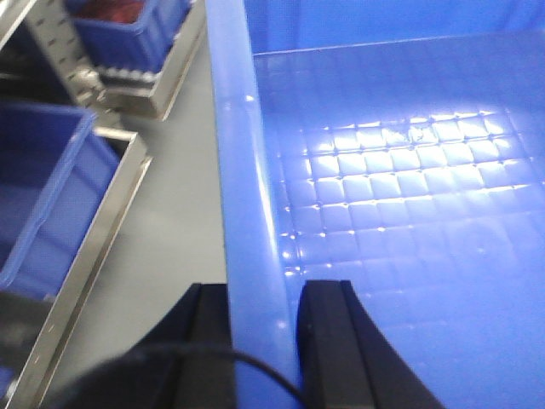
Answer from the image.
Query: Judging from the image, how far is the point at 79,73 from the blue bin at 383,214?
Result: 97.9 centimeters
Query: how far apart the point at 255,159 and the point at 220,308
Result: 4.7 centimeters
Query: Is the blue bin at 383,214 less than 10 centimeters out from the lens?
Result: No
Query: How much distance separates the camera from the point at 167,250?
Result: 104.8 centimeters
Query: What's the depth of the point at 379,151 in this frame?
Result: 31.0 centimeters
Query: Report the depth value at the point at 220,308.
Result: 9.8 centimeters
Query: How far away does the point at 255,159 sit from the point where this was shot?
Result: 12.6 centimeters
